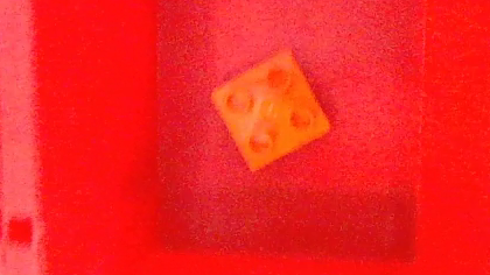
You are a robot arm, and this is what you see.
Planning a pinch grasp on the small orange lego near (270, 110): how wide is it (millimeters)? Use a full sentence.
Edge to edge, the small orange lego near (270, 110) spans 33 millimeters.

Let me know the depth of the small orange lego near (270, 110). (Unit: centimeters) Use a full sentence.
The distance between the lens and the small orange lego near (270, 110) is 16.4 centimeters.

